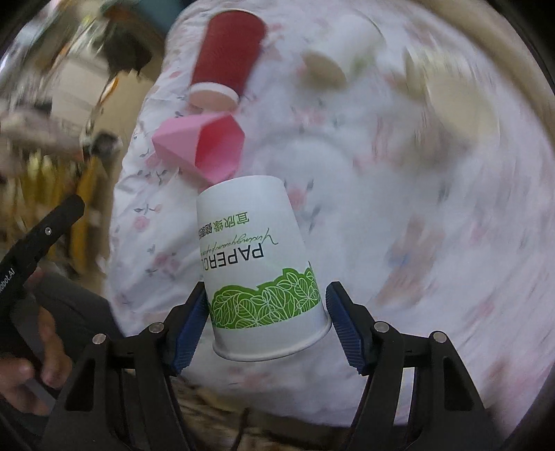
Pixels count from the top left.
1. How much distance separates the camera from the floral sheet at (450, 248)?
Roughly 14.0 cm
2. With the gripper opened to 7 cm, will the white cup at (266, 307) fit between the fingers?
Yes
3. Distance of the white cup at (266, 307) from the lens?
Roughly 8.8 cm
